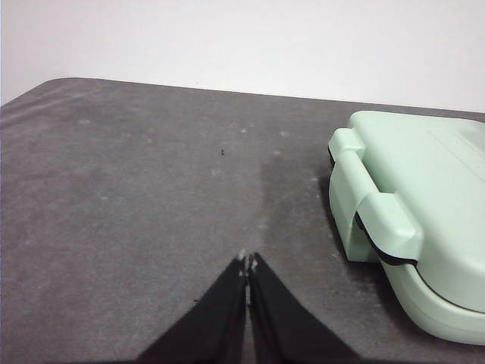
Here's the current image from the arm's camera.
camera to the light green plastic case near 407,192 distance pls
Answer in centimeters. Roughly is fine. 25 centimetres
